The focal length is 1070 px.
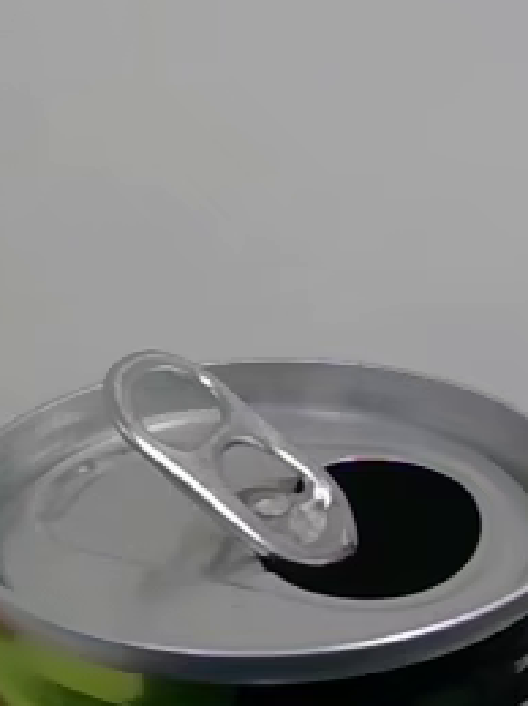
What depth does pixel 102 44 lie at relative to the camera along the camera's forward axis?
0.341 metres

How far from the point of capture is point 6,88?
332 millimetres

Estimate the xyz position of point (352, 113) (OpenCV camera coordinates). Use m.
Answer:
(0.031, -0.084, 0.382)

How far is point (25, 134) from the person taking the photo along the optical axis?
33.7 centimetres

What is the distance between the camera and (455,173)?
40.5cm

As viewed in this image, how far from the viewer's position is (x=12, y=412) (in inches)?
13.88

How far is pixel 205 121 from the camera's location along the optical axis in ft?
1.182

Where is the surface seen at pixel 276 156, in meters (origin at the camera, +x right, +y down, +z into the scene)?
(0.004, -0.067, 0.373)

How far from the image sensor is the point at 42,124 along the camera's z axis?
1.109 feet

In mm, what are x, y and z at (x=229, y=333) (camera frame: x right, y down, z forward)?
(-12, -6, 379)

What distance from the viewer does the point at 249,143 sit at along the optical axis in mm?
368

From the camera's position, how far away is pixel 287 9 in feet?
1.195
